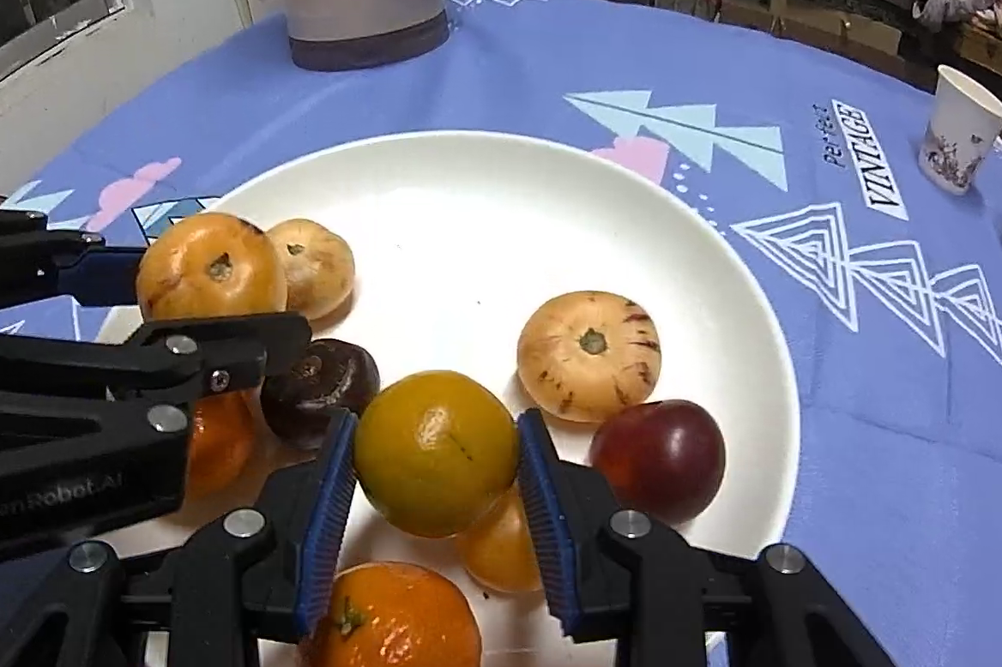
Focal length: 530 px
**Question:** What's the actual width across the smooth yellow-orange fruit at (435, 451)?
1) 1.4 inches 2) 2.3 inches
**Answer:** 1

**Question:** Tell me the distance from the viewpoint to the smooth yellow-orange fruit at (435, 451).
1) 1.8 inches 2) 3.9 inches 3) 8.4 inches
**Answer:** 2

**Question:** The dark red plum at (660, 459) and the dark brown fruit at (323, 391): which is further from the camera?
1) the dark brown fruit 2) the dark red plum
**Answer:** 1

